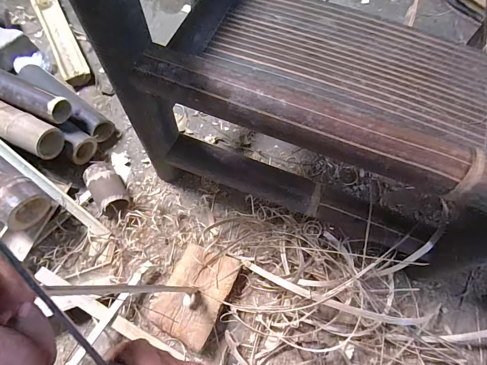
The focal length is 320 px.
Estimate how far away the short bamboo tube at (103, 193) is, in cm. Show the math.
Edges: (92, 163), (121, 215)
True size: about 12.6 cm
Size in pixels = sqrt((121 - 92)^2 + (215 - 163)^2) = 60 px
Depth = focal length * true size / size in pixels = 320 * 12.6 / 60 = 67.2 cm
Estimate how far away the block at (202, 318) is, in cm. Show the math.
Edges: (213, 250), (170, 336)
True size: about 18.0 cm
Size in pixels = sqrt((213 - 170)^2 + (336 - 250)^2) = 96 px
Depth = focal length * true size / size in pixels = 320 * 18.0 / 96 = 60.0 cm
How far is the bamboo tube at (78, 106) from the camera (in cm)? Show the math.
Edges: (24, 66), (110, 137)
True size: about 27.3 cm
Size in pixels = sqrt((110 - 24)^2 + (137 - 66)^2) = 112 px
Depth = focal length * true size / size in pixels = 320 * 27.3 / 112 = 78.0 cm
